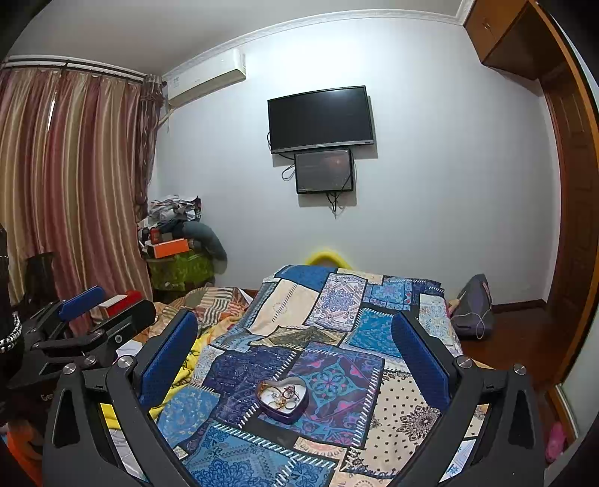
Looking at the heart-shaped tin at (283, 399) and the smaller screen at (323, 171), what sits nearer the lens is the heart-shaped tin.
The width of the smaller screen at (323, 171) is 0.38 meters.
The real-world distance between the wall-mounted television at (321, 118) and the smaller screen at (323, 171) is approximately 0.38 meters.
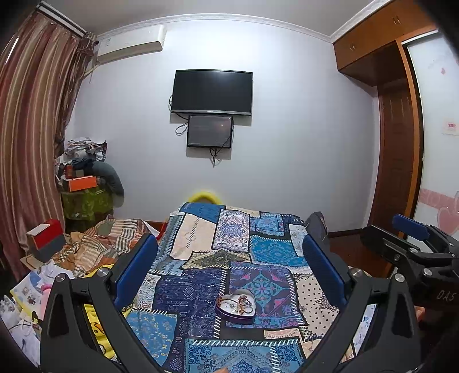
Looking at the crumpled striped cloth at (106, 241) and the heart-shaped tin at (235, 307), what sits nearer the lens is the heart-shaped tin.
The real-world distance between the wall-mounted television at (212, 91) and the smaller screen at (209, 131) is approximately 0.38 meters.
